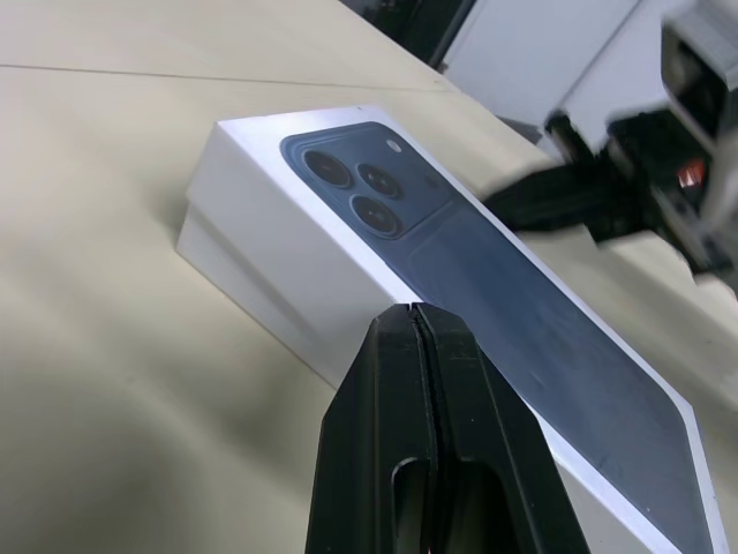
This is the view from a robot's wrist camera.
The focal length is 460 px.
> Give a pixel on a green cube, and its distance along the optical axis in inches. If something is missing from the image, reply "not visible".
not visible
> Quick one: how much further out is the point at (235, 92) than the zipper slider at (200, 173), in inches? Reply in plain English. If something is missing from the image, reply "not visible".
not visible
